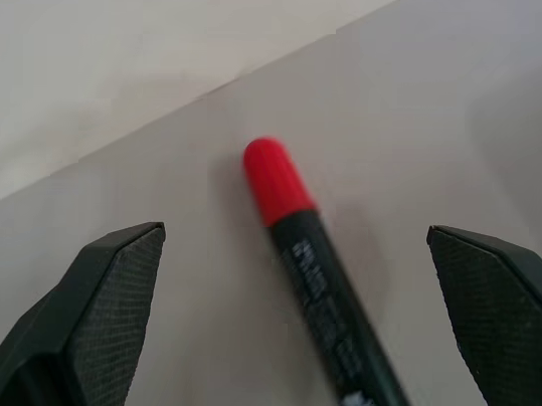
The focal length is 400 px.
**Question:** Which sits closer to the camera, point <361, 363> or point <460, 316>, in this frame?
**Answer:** point <460, 316>

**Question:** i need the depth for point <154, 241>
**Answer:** approx. 9.5 cm

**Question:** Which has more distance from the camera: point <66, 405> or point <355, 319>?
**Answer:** point <355, 319>

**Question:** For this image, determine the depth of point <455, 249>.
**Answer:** approx. 8.9 cm

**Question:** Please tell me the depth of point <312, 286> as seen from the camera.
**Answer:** approx. 11.9 cm

